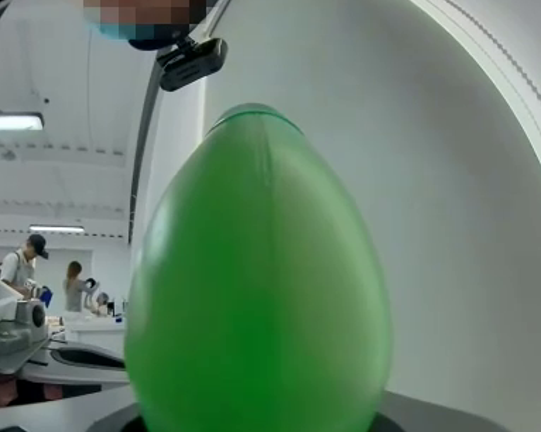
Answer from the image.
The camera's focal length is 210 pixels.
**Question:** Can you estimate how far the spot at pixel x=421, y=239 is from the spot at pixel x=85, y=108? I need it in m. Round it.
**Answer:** The spot at pixel x=85, y=108 and the spot at pixel x=421, y=239 are 3.09 meters apart.

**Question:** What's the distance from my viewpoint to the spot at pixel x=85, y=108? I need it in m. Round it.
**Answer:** Along the camera's viewing axis, the spot at pixel x=85, y=108 is 1.88 meters out.

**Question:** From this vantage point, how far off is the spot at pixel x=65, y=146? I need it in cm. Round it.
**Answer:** Seen from the camera, the spot at pixel x=65, y=146 lies at a depth of 227 centimeters.

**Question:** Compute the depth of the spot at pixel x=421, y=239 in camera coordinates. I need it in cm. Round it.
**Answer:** Relative to the camera, the spot at pixel x=421, y=239 sits at a depth of 19 centimeters.

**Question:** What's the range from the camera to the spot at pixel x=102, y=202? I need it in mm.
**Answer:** Relative to the camera, the spot at pixel x=102, y=202 sits at a depth of 3786 millimeters.

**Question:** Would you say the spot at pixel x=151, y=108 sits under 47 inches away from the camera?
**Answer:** No

